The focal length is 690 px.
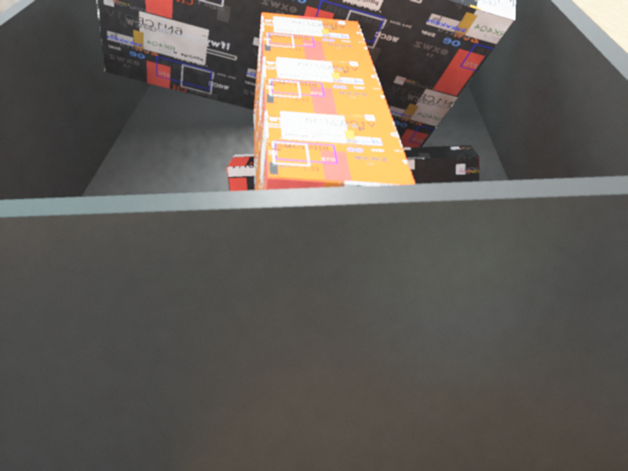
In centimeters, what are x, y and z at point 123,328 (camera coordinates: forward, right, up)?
(28.6, -7.9, -3.9)

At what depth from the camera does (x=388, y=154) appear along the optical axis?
1.069 ft

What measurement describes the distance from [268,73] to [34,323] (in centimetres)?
18.4

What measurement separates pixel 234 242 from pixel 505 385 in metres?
0.13

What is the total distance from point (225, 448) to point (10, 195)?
267 mm

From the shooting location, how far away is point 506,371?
293mm

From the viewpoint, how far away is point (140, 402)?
0.31 metres

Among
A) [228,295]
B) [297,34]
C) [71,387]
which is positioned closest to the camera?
[228,295]

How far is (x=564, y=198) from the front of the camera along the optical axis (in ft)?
0.81

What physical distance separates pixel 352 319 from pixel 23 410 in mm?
160

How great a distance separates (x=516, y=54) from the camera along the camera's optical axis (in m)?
0.54

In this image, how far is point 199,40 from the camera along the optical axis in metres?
0.54

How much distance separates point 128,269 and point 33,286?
0.04m

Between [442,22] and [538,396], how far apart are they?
286 mm

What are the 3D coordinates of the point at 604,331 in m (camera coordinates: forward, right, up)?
(0.279, 0.118, -0.039)

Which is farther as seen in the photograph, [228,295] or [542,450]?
[542,450]

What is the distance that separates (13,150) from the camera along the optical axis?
0.49m

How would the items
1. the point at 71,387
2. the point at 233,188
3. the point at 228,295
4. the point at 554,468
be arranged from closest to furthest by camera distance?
the point at 228,295
the point at 71,387
the point at 554,468
the point at 233,188

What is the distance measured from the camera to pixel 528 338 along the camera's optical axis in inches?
11.11

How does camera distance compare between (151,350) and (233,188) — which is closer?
(151,350)

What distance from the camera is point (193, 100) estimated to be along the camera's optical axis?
78.5 cm

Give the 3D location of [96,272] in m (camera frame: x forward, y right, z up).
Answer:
(0.270, -0.085, -0.015)
